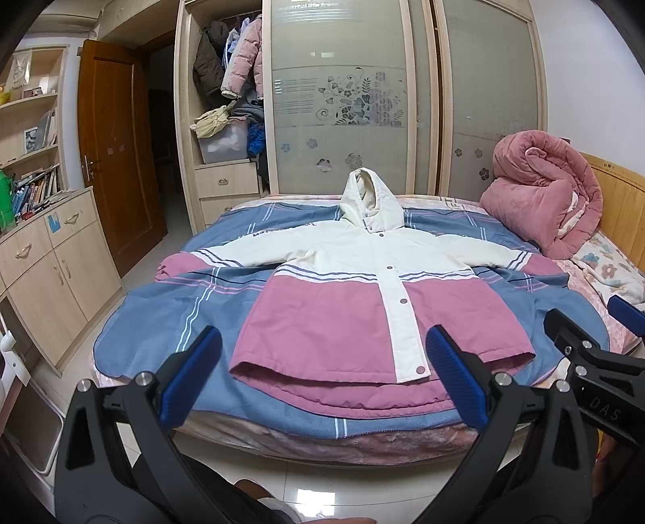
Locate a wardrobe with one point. (339, 101)
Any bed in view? yes
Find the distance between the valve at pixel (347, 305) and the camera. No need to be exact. I don't see the valve anywhere in the frame.
